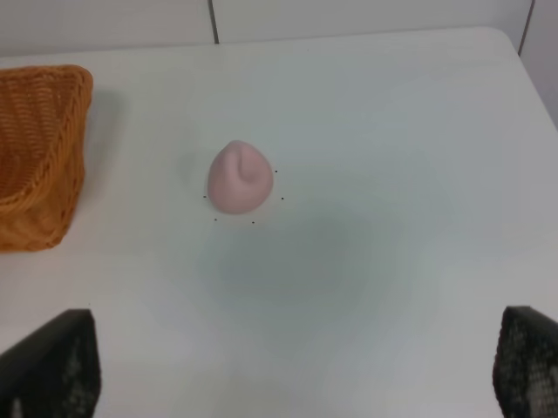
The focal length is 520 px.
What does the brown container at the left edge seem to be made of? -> Woven wicker or similar
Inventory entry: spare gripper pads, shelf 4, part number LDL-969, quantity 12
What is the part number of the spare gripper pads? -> LDL-969
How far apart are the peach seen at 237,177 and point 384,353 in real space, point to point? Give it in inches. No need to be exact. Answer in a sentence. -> Going straight from the peach seen at 237,177 to point 384,353 covers 8 inches.
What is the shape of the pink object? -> It is roundish and narrows slightly towards the top.
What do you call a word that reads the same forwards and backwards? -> A palindrome
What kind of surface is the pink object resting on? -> A smooth white tabletop
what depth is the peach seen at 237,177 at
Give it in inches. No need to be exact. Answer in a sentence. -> Seen from the camera, the peach seen at 237,177 lies at a depth of 19 inches.
